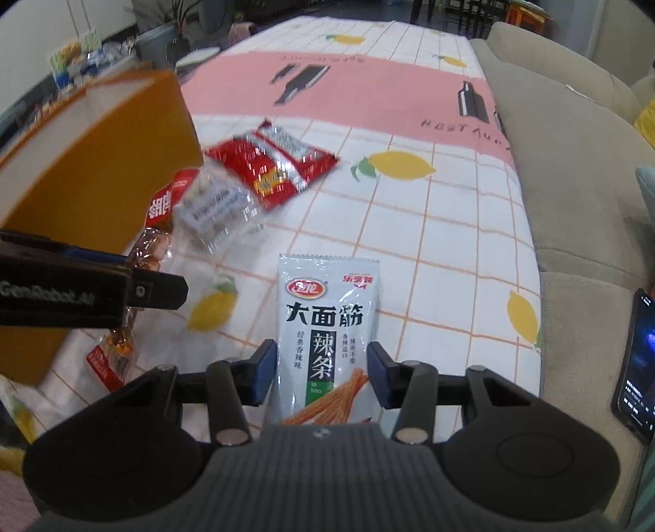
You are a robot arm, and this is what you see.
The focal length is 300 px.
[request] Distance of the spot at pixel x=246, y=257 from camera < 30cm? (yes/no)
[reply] Yes.
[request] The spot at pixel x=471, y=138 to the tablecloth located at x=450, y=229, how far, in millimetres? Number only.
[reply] 157
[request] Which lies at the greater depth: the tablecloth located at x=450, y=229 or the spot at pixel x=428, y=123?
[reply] spot at pixel x=428, y=123
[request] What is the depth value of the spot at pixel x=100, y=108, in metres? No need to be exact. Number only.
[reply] 0.28
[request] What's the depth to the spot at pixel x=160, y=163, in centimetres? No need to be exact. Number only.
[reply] 24
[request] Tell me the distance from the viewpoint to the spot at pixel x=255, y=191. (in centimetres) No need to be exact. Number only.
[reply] 25
